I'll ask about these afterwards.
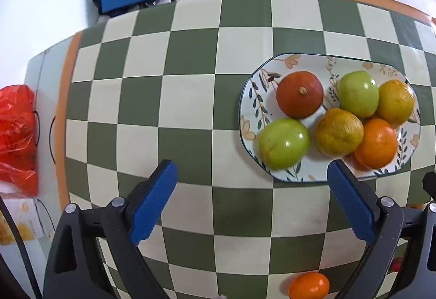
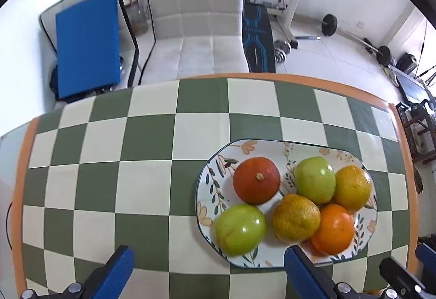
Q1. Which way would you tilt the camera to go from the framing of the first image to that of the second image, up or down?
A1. up

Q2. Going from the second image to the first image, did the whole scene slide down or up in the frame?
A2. up

